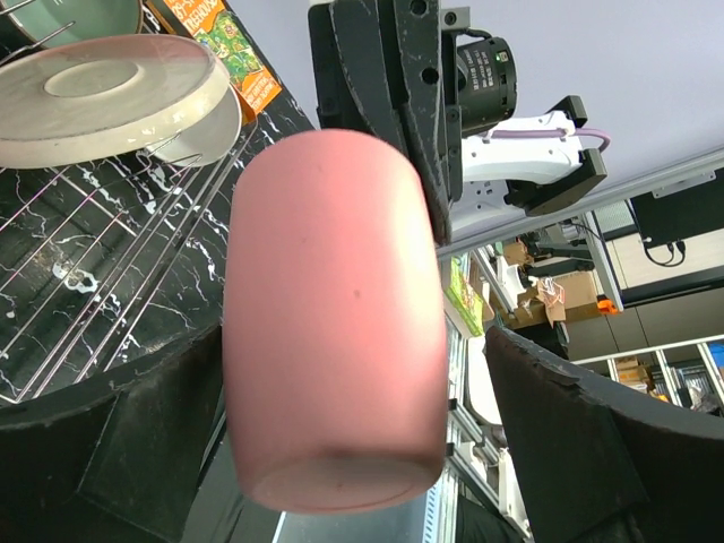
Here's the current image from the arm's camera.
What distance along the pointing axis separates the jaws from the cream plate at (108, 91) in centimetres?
24.0 cm
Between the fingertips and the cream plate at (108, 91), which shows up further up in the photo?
The cream plate at (108, 91)
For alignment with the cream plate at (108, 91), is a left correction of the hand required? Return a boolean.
True
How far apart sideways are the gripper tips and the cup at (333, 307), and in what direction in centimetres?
Left by 0.5 cm
